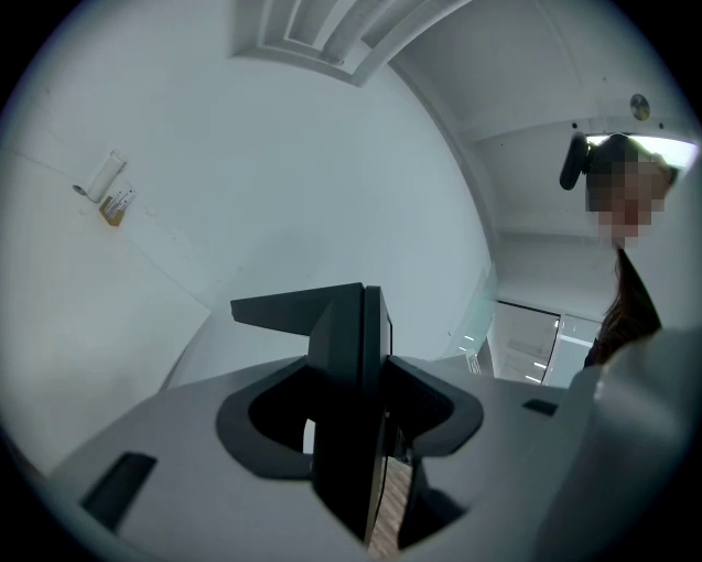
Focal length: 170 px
Input: Pixel (406, 239) — depth?
A: 13.1 inches
B: 33.7 inches
C: 8.1 inches
D: 21.0 inches
Output: B
Input: Distance of pixel (471, 173) from the lens?
A: 86.5 inches
B: 25.7 inches
C: 47.2 inches
Output: C
Input: Is pixel (424, 355) nearer to the point the photo was taken from than pixel (273, 236)?
A: No
B: Yes
Output: A
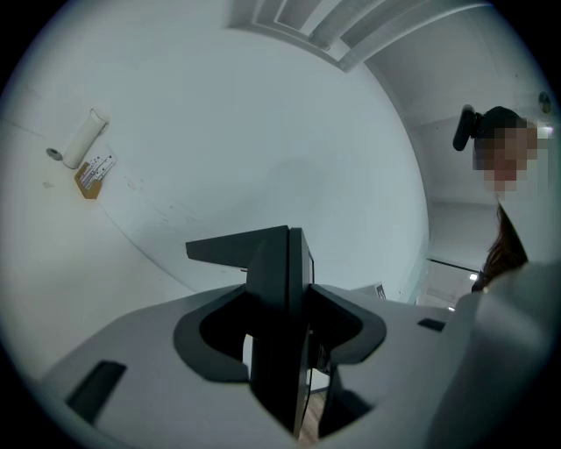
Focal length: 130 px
Input: Pixel (202, 269) — depth?
A: 13.2 inches
B: 26.7 inches
C: 54.1 inches
Output: A
Input: Distance of pixel (282, 123) from the lens?
A: 15.0 inches
B: 23.0 inches
C: 35.4 inches
Output: A
Input: Is pixel (346, 162) nearer to the point the photo was taken from than pixel (199, 279)?
A: Yes
B: No
Output: B
